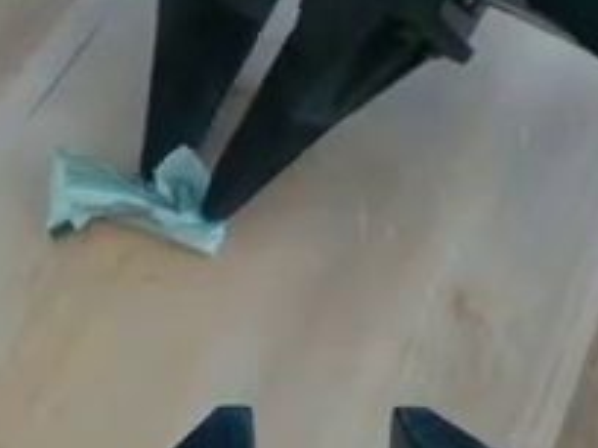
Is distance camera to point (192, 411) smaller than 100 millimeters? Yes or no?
No.

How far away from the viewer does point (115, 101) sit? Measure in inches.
10.9 inches.

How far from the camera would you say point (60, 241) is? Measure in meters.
0.253 meters.

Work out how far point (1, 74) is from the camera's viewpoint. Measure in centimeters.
27.9 centimeters.

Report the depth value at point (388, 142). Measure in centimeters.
27.6 centimeters.

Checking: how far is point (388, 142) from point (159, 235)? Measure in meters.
0.071 meters.

